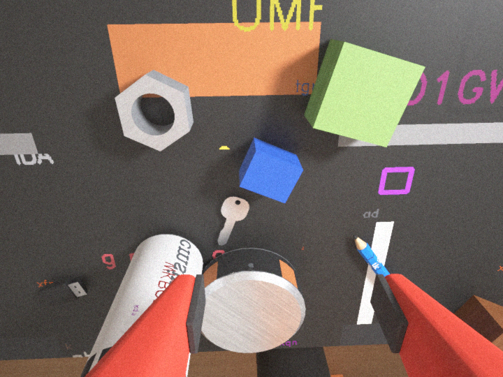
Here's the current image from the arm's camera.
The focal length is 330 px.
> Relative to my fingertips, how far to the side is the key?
Left: 2.6 cm.
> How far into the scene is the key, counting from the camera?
About 24.1 cm.
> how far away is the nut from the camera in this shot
About 19.8 cm.
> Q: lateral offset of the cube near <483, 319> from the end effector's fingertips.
Right: 18.4 cm.
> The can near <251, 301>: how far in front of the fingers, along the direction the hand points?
About 9.6 cm.
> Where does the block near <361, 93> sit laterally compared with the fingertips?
Right: 4.8 cm.
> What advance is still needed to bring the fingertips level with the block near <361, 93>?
About 10.4 cm.
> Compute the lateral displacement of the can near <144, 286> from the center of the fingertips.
Left: 7.6 cm.
